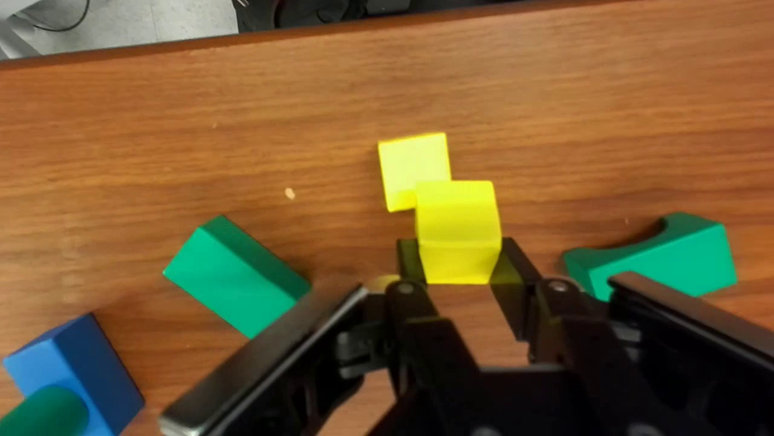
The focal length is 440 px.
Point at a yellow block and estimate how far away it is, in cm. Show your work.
Location: (412, 156)
Opposite edges: (382, 176), (449, 166)
Apparent span = sqrt((449 - 382)^2 + (176 - 166)^2) = 68 px
Physical span: about 2.8 cm
Distance = focal length * physical span / apparent span = 440 * 2.8 / 68 = 18.1 cm
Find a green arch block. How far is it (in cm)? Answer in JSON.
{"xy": [681, 258], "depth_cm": 18.7}
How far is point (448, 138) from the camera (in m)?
0.211
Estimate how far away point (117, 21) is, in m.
0.959
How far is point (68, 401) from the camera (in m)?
0.213
